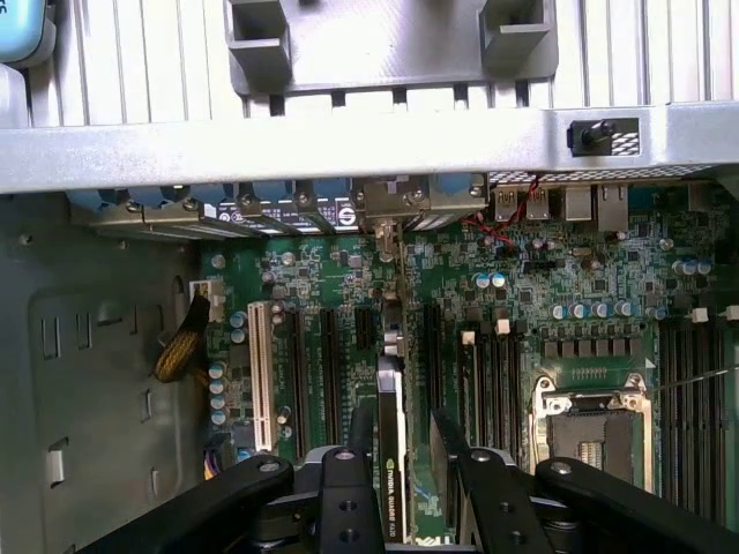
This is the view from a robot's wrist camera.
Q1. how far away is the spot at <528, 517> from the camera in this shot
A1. 7.8cm

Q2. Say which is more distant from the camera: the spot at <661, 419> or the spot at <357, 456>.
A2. the spot at <661, 419>

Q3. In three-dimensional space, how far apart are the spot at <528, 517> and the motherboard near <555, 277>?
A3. 21.6cm

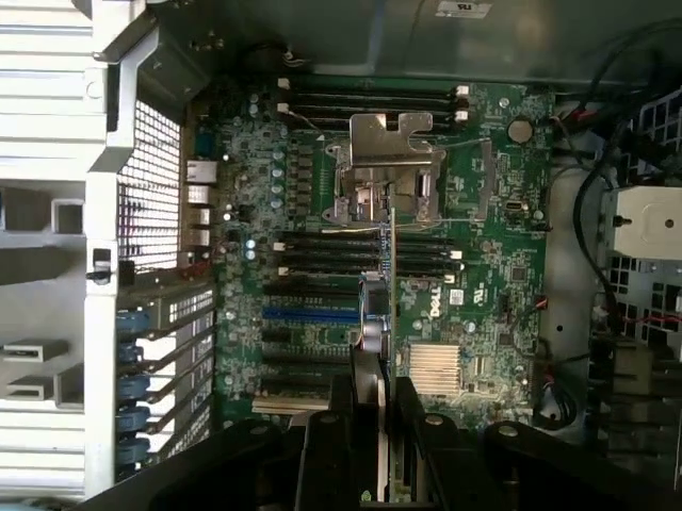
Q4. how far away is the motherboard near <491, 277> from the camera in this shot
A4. 36.0cm

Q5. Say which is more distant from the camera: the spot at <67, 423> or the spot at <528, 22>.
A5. the spot at <67, 423>

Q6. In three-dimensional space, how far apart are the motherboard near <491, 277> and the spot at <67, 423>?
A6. 42.0cm

